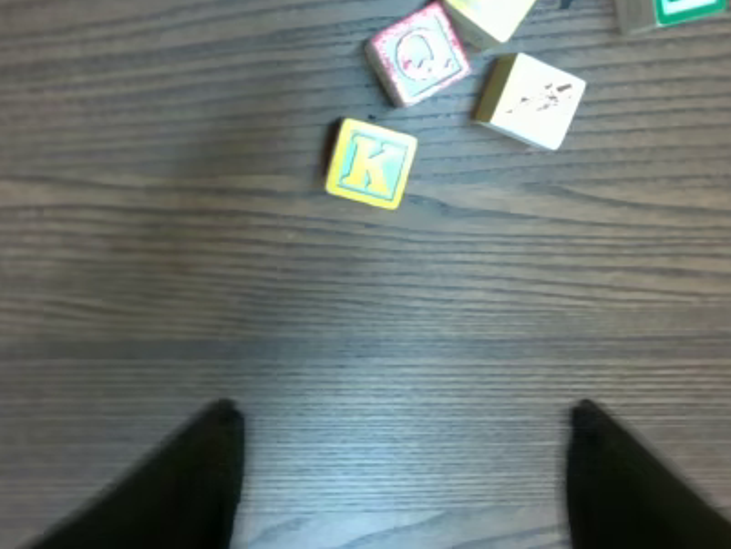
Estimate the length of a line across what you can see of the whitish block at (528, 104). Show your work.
Actual span ≈ 3.1 cm
Opposite edges: (514, 138), (546, 64)
Span in the image = √((546 - 514)² + (138 - 64)²) = 81 px
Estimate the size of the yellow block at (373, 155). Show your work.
Actual span ≈ 2.9 cm
Opposite edges: (360, 202), (381, 128)
Span in the image = √((381 - 360)² + (202 - 128)²) = 77 px
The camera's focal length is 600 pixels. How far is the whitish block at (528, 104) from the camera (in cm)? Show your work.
Distance from the camera = focal length × actual span / span in the image = 600 × 3.1 / 81 = 23.0 cm
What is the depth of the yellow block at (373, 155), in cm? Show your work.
Distance from the camera = focal length × actual span / span in the image = 600 × 2.9 / 77 = 22.6 cm
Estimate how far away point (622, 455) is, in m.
0.07
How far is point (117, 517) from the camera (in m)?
0.06
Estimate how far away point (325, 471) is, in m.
0.28
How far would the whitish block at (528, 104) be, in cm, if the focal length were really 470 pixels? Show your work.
Distance from the camera = focal length × actual span / span in the image = 470 × 3.1 / 81 = 18.0 cm
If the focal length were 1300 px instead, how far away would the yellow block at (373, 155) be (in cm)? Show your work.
Distance from the camera = focal length × actual span / span in the image = 1300 × 2.9 / 77 = 49.0 cm
